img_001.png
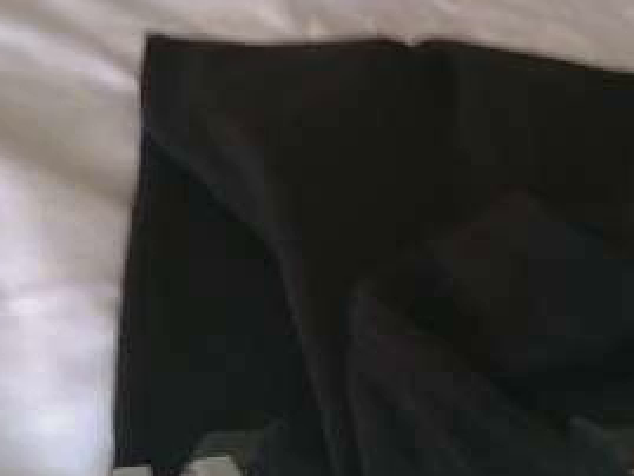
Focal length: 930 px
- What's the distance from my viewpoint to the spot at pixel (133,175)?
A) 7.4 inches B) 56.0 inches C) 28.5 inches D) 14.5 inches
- D
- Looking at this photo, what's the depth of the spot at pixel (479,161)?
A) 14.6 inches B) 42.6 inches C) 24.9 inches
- A
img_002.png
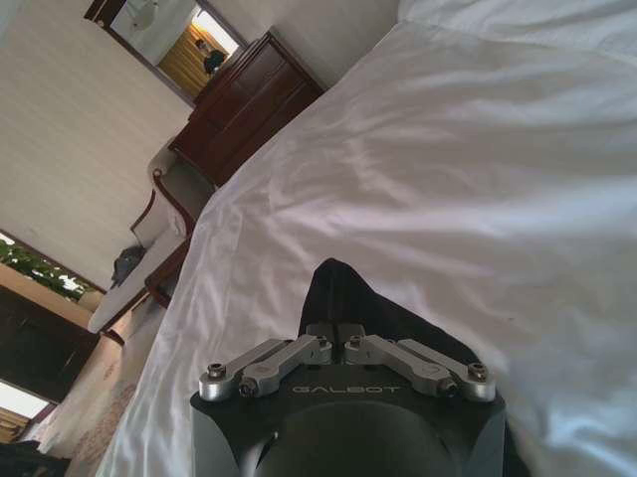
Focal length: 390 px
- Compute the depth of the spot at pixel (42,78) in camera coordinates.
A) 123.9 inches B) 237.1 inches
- A
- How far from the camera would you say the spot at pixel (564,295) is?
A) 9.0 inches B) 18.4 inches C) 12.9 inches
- C
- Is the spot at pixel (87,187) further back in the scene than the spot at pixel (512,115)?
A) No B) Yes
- B
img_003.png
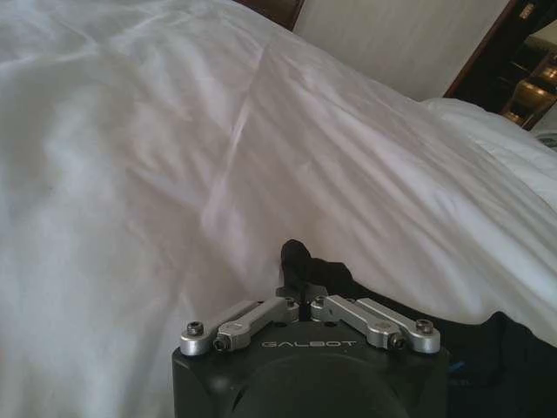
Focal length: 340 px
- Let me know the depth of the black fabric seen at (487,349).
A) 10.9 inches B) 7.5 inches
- A
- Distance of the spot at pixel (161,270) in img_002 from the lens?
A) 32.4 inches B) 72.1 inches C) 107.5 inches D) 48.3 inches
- B
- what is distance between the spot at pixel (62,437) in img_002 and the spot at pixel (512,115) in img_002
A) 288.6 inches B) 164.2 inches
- B
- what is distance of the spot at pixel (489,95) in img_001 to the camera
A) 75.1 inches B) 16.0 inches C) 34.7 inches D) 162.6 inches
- B
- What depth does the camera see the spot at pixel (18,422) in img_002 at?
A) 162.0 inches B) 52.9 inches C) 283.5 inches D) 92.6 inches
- A
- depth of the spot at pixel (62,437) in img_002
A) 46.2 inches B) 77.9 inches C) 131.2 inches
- C
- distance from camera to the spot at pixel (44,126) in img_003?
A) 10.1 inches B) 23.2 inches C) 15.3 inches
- A
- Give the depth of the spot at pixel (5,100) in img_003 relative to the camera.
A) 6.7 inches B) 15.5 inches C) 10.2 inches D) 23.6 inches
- C
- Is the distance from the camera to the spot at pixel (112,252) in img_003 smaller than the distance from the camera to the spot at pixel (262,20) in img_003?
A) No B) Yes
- B
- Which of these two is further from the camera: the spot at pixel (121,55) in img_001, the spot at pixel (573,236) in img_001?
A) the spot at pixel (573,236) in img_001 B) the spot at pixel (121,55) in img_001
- B
